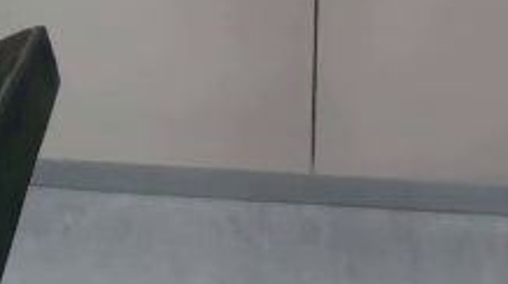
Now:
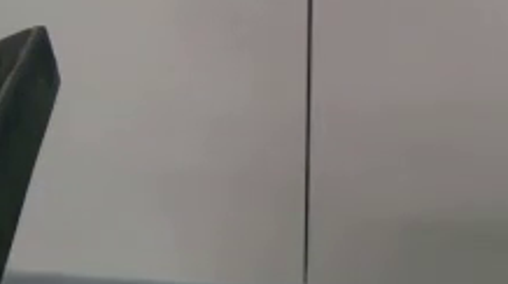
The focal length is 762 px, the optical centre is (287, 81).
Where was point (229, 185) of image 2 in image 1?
[247, 70]
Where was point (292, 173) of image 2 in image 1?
[300, 58]
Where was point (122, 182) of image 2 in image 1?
[156, 69]
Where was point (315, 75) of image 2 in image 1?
out of view
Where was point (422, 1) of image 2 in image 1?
out of view
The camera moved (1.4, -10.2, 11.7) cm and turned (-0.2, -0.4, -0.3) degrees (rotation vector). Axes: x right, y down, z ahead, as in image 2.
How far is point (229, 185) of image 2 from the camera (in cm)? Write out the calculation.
Same point in image 1: (247, 70)
Lens distortion: small
Without the rotation = (247, 70) rotated by (0.2, 0.4, 0.3) degrees = (252, 67)
Shift in y = 67 - 185 = -118 px
Pixels from centre = 67 - 81 = -14 px
Depth = (focal length · move down - pixels from centre · move ahead) / shift = (762 · (-10.2) - (-14) · 11.7) / (-118) = (-7772.4 - (-163.8)) / (-118) = -7608.6 / (-118) = 64.5 cm
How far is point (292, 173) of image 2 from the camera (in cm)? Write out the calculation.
Same point in image 1: (300, 58)
Lens distortion: small
Without the rotation = (300, 58) rotated by (0.2, 0.4, 0.3) degrees = (305, 55)
Shift in y = 55 - 173 = -118 px
Pixels from centre = 55 - 81 = -26 px
Depth = (focal length · move down - pixels from centre · move ahead) / shift = (762 · (-10.2) - (-26) · 11.7) / (-118) = (-7772.4 - (-304.2)) / (-118) = -7468.2 / (-118) = 63.3 cm
